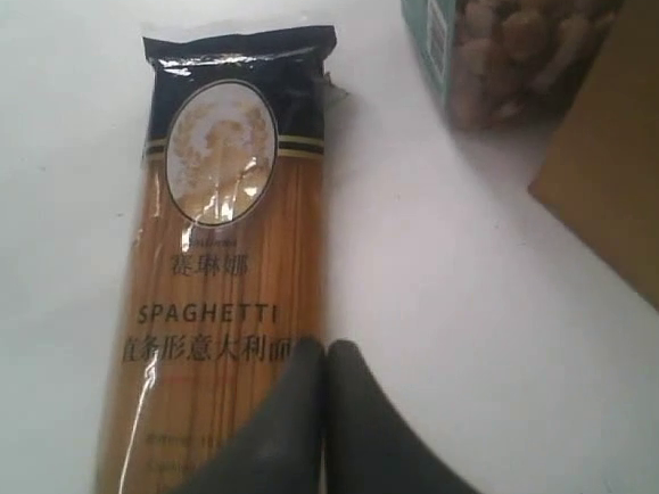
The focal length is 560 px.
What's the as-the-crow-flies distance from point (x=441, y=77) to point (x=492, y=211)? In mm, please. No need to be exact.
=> 64 mm.
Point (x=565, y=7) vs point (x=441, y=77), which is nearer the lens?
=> Point (x=565, y=7).
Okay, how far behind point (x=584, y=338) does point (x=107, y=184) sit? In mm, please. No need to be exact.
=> 55 mm.
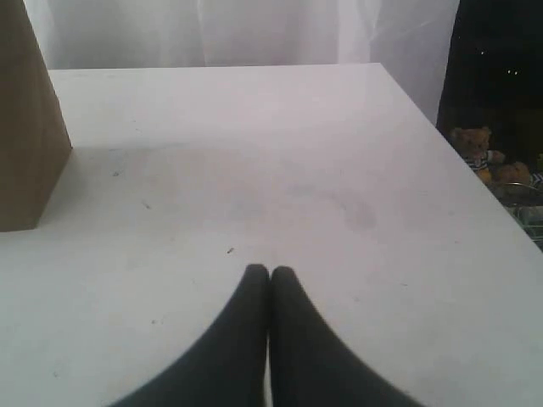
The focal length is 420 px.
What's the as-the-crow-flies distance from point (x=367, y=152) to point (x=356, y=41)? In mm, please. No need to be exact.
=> 360 mm.
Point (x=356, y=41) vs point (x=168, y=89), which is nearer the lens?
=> Point (x=168, y=89).
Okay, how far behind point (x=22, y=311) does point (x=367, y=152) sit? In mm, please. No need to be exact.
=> 185 mm.
